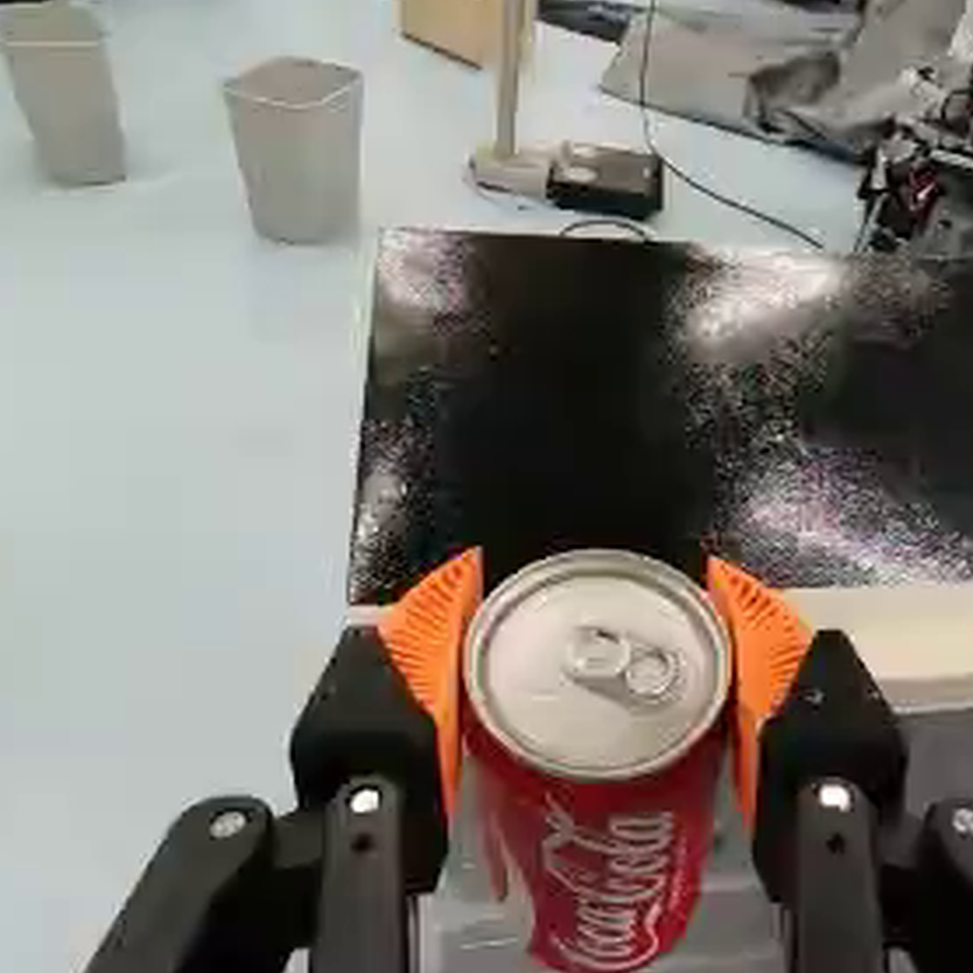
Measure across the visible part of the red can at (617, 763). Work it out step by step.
Physical span ≈ 4.8 cm
Edges: (477, 763), (719, 763)
Span in the image = 719 - 477 = 242 px
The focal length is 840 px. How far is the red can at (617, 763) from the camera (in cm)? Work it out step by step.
Depth = focal length * physical span / span in the image = 840 * 4.8 / 242 = 16.7 cm
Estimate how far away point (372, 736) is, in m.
0.133
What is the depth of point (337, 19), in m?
3.874
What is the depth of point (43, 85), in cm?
206.7
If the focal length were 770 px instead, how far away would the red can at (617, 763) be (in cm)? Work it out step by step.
Depth = focal length * physical span / span in the image = 770 * 4.8 / 242 = 15.3 cm
